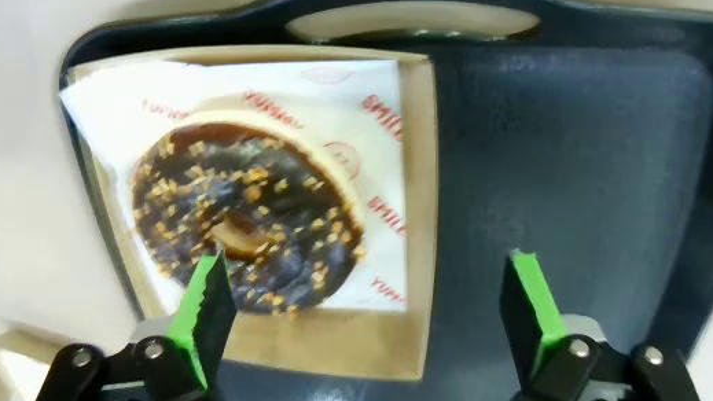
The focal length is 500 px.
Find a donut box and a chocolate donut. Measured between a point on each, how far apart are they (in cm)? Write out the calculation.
Donut box: pixel (418, 202), depth ≈ 17.5 cm
Chocolate donut: pixel (247, 216), depth ≈ 17.5 cm
Gap across the image ≈ 6.1 cm
Depth gap = 17.5 - 17.5 = 0.0 cm
Distance = sqrt(gap across the image^2 + depth gap^2) = sqrt(6.1^2 + 0.0^2) = 6.1 cm
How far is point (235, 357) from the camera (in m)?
0.213
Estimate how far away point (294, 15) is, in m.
0.156
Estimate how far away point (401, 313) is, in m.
0.211
